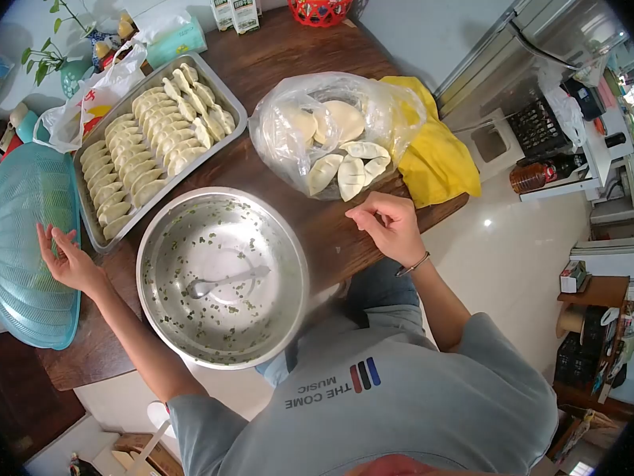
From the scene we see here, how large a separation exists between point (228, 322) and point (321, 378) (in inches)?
6.51

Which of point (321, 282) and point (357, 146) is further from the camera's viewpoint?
point (321, 282)

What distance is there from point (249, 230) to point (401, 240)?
8.49 inches

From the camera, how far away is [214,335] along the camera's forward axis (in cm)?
31.4

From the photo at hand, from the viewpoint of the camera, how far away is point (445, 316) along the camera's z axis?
12.92 inches

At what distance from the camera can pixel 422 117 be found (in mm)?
267

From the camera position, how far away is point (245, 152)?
1.161ft

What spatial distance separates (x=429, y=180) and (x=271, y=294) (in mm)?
305

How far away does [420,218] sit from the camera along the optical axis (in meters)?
0.378

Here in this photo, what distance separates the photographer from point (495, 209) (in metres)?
1.190

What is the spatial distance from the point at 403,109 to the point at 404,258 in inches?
8.18

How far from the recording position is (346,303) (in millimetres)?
510

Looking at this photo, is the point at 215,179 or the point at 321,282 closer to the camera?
the point at 215,179

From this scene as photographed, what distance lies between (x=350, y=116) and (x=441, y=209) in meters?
0.216

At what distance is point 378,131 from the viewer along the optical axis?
343mm

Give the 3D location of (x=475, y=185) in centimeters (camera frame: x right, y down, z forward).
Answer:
(27.2, -8.7, 34.5)

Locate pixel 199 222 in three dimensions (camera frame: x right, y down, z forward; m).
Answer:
(-0.169, -0.021, 0.322)

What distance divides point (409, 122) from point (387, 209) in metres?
0.134

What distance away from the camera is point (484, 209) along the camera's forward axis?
1166 millimetres

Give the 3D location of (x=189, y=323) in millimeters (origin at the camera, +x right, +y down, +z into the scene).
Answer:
(-187, 128, 308)
